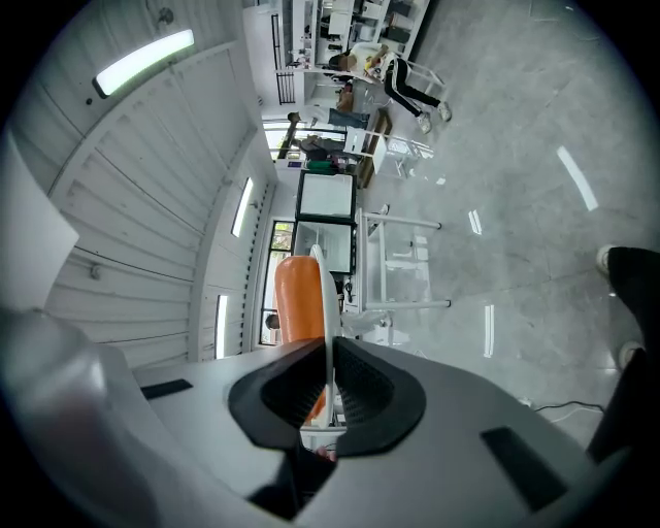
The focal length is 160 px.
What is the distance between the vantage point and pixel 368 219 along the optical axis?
1171 millimetres

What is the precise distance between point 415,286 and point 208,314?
3094 millimetres

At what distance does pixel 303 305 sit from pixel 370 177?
3922mm

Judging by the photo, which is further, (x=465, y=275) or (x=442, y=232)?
(x=442, y=232)

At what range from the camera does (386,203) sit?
2.456m

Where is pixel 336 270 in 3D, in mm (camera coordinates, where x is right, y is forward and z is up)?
(32, 1136, -51)

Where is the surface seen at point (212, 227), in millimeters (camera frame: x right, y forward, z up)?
(-1832, 2020, 560)

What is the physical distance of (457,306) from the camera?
3.212ft

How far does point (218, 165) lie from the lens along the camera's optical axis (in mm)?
2025

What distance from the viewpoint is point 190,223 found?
168.2 centimetres

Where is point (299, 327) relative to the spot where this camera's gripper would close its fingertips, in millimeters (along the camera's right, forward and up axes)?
(-20, 15, 1)

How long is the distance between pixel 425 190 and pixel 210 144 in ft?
10.014

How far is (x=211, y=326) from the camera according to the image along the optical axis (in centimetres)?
221.7

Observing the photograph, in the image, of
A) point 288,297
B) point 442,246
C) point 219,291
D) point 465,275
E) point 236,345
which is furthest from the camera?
point 236,345

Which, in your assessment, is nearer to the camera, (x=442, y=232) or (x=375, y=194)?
(x=442, y=232)

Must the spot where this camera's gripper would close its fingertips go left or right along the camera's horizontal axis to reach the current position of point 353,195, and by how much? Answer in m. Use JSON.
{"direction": "right", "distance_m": 0.165}

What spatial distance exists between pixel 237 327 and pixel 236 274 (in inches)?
48.93

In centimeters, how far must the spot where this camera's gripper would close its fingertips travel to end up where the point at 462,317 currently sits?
130.0

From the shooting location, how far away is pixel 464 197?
92.5 cm

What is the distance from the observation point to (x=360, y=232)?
1.104 meters

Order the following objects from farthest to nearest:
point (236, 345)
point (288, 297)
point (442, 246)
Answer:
point (236, 345), point (442, 246), point (288, 297)

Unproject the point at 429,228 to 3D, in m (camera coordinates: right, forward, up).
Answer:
(0.961, 1.378, 0.350)

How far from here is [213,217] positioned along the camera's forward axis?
2.063 metres

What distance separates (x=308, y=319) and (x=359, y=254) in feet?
3.259

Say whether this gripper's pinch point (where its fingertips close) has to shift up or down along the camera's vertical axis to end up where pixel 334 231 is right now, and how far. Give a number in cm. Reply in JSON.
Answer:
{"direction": "up", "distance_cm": 31.1}

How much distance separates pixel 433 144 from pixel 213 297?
3.768 metres

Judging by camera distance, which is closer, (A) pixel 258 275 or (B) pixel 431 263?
(B) pixel 431 263
